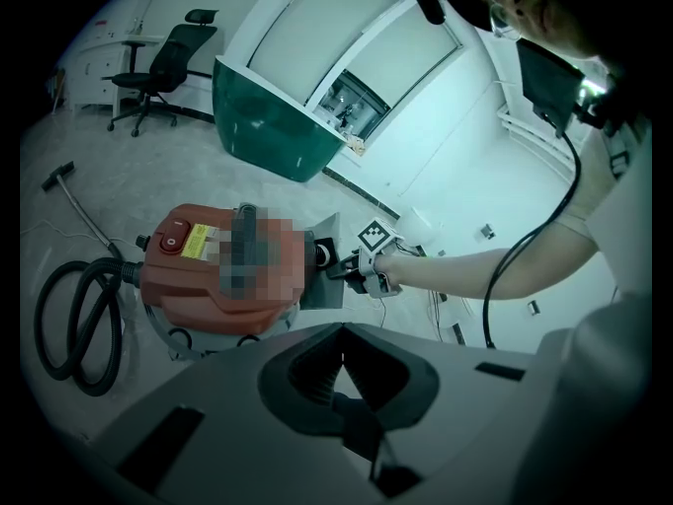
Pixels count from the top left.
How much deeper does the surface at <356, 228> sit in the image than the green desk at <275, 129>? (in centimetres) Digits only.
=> 62.7
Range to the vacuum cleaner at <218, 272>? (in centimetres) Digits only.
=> 15.9
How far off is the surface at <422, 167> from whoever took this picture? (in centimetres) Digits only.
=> 182.7
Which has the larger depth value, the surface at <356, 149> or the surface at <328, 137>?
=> surface at <356, 149>
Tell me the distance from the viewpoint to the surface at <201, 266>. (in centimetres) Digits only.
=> 15.0
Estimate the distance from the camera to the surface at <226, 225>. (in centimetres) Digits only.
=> 20.3
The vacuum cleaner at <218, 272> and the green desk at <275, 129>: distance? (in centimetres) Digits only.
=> 111.0
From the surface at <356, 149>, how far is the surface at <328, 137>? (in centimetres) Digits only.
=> 86.9
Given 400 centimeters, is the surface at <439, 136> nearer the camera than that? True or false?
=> True
